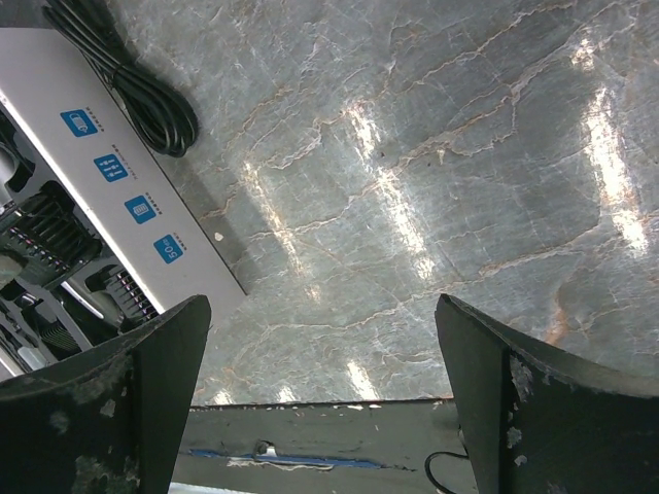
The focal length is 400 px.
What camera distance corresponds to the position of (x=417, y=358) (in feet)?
0.830

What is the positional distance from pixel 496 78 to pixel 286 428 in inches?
12.14

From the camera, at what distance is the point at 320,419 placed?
0.321 m

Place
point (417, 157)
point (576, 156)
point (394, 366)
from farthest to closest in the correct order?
point (394, 366), point (417, 157), point (576, 156)

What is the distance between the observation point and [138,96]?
0.227 metres

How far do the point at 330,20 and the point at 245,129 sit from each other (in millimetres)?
75

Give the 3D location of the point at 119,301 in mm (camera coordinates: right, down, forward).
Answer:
(-145, 37, 278)

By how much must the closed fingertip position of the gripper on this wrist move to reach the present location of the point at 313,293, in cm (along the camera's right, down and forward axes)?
(-0.7, 0.9, 11.4)

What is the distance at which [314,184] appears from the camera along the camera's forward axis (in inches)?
8.89

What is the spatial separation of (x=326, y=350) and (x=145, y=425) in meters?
0.193

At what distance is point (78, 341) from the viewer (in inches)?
12.34

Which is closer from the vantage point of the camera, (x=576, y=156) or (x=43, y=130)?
(x=576, y=156)

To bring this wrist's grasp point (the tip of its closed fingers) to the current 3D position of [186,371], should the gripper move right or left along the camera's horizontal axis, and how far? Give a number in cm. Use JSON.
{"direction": "left", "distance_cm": 4.2}

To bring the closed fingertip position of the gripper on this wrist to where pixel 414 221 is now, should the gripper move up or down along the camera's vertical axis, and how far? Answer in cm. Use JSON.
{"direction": "up", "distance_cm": 3.4}

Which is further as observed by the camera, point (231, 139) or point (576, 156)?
point (231, 139)

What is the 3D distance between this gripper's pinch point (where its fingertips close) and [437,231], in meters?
0.089

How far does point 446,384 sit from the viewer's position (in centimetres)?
25.3

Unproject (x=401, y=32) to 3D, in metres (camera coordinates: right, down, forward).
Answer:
(0.032, -0.094, 0.174)

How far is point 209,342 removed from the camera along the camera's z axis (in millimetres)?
336

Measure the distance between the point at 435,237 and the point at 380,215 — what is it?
1.22 inches

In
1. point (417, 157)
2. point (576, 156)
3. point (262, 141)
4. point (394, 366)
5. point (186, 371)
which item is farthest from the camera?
point (394, 366)

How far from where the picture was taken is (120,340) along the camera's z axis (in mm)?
101

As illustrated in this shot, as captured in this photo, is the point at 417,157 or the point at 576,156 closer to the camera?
the point at 576,156

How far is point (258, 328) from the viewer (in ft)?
0.990

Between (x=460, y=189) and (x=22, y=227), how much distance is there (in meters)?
0.249

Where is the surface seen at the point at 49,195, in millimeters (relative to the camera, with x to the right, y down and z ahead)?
(-176, -33, 252)

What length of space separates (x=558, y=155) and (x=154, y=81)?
0.215 meters
